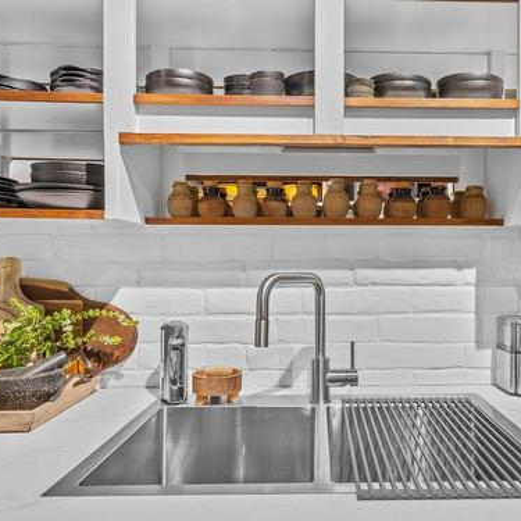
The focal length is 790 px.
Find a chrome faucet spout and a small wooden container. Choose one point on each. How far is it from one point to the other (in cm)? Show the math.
Chrome faucet spout: at (318, 328), depth ≈ 148.9 cm
Small wooden container: at (216, 384), depth ≈ 146.4 cm
Offset across the image ≈ 21.4 cm
Depth offset = 148.9 - 146.4 = 2.5 cm
Distance = √(offset across the image² + depth offset²) = √(21.4² + 2.5²) = 21.5 cm
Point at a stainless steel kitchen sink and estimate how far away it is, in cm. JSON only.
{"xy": [324, 453], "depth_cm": 129.1}
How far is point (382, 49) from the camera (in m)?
1.557
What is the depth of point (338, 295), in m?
1.622
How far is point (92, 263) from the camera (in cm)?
159.5
